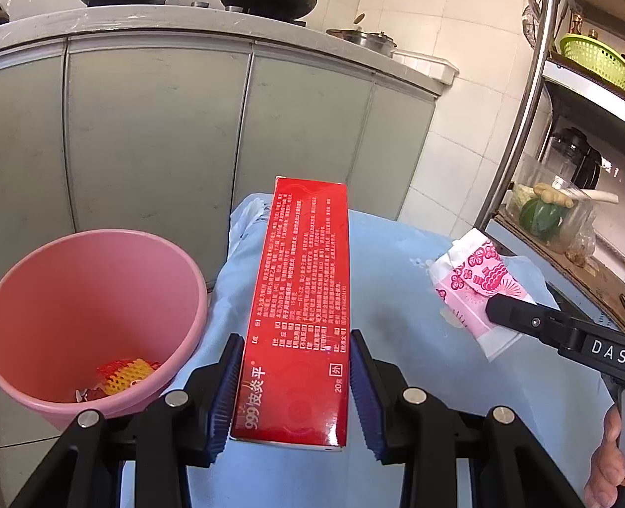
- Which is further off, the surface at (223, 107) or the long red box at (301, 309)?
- That's the surface at (223, 107).
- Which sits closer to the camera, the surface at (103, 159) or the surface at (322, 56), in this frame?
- Going with the surface at (103, 159).
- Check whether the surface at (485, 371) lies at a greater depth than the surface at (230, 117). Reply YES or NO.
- NO.
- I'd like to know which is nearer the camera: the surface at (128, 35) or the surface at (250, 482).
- Closer: the surface at (250, 482)
